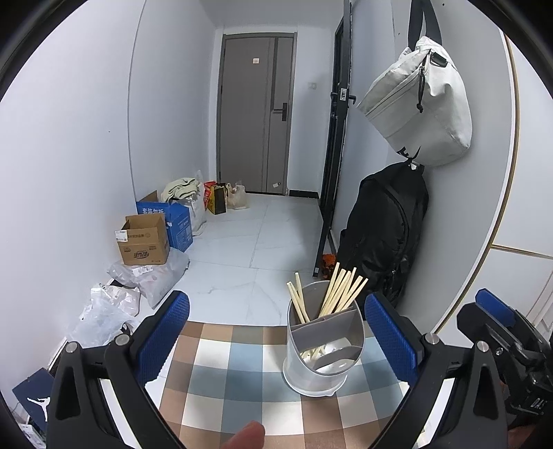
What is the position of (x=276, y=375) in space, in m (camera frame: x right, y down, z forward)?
(0.002, 0.251, 0.323)

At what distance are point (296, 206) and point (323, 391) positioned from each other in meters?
2.121

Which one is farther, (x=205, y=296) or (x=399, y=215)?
(x=205, y=296)

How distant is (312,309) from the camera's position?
11.86 inches

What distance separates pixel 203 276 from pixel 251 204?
4.022 feet

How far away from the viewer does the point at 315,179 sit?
245.5 cm

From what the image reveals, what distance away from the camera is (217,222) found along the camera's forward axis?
5.938 feet

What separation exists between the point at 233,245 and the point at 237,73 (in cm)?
199.4

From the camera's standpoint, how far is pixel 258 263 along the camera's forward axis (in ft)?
4.416

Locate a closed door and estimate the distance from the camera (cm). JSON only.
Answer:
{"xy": [255, 121], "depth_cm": 219.4}

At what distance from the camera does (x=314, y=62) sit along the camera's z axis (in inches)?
70.11

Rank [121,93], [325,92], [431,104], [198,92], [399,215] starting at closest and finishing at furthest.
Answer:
[431,104] < [399,215] < [121,93] < [198,92] < [325,92]

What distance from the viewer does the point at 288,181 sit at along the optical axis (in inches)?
98.99

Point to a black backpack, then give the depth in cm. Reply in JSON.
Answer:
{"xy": [384, 227], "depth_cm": 42.9}

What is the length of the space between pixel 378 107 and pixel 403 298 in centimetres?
49.6

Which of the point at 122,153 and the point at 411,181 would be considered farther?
the point at 122,153

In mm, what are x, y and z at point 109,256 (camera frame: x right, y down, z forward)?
(-899, 111, 893)

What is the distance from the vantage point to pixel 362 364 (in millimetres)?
340

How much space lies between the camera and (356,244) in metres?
0.553

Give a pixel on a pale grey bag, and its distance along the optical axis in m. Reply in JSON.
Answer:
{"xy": [418, 103], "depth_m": 0.230}

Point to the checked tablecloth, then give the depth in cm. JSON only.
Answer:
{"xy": [241, 380], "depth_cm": 30.9}

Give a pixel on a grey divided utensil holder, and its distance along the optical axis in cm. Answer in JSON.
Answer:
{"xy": [323, 349], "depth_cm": 29.7}
